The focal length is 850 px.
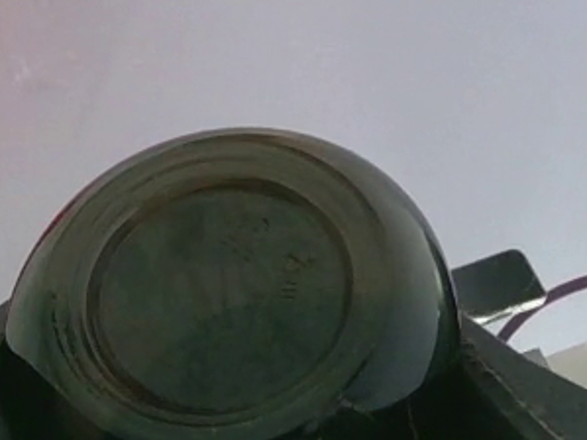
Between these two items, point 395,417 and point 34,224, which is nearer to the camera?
point 395,417

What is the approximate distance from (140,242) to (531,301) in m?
0.222

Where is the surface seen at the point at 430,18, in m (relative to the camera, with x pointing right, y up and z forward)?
(0.131, 0.193, 0.812)

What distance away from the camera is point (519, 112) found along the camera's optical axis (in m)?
0.880

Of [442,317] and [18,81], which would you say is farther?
[18,81]

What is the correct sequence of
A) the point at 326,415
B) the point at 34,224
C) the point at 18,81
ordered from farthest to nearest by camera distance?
the point at 34,224, the point at 18,81, the point at 326,415

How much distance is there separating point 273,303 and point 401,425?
2.1 cm

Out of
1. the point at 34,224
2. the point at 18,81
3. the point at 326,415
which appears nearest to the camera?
the point at 326,415

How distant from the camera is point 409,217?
0.115 m

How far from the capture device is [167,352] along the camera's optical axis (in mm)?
103

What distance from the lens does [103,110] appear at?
0.756m

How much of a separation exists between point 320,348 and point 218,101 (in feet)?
2.287

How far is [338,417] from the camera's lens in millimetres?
99

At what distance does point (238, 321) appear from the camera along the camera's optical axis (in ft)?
0.345

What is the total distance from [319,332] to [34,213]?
715 millimetres

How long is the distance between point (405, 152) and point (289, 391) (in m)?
0.775

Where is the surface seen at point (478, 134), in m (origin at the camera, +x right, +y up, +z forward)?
(0.188, 0.088, 0.877)

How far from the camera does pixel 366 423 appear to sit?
101 millimetres

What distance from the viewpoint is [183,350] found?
10.3 cm

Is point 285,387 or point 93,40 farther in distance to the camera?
point 93,40

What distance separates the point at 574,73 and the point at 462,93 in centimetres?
12.6

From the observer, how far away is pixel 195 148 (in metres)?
0.118

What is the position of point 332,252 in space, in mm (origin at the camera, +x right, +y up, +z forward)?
(5, -4, 110)
